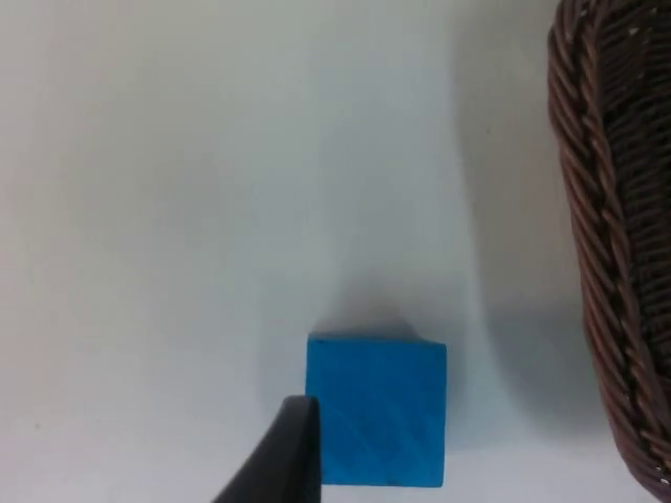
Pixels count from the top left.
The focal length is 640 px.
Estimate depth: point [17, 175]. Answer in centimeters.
27.2 centimeters

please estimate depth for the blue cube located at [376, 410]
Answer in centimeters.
22.1 centimeters

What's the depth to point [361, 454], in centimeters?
21.9 centimeters

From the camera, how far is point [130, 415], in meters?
0.264 meters

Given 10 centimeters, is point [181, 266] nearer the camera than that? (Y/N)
N

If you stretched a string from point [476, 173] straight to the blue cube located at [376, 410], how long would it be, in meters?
0.118 meters

